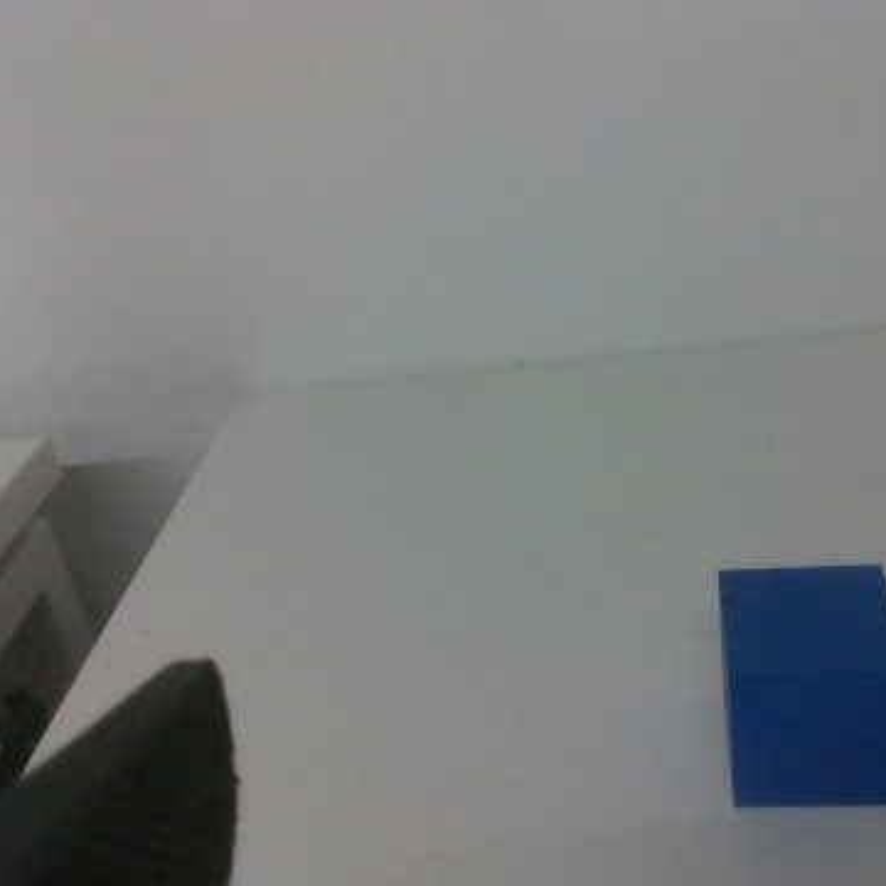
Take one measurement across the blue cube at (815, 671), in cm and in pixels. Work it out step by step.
Actual size ~ 7.0 cm
Edges: (812, 566), (821, 805)
Size in the image = sqrt((821 - 812)**2 + (805 - 566)**2) = 239 px
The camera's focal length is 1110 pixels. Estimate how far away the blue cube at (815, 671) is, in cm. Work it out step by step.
Depth = focal length * actual size / size in the image = 1110 * 7.0 / 239 = 32.5 cm
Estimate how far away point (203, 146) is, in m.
0.597
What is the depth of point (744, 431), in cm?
54.8
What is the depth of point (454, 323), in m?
0.643
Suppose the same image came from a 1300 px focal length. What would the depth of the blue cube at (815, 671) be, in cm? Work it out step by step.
Depth = focal length * actual size / size in the image = 1300 * 7.0 / 239 = 38.1 cm
